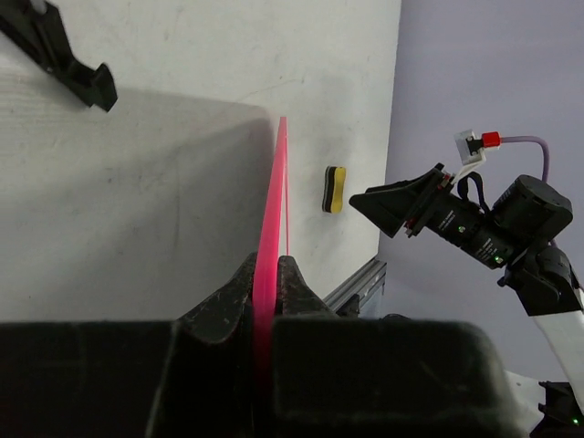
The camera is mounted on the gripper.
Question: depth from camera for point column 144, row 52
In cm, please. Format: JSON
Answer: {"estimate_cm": 25.7}

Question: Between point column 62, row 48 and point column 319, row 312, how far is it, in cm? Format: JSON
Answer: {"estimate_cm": 20.4}

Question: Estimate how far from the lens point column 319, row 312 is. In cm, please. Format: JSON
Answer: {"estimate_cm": 8.6}

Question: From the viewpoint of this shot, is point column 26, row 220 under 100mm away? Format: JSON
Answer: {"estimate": false}

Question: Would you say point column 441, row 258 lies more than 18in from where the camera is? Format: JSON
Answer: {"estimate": true}

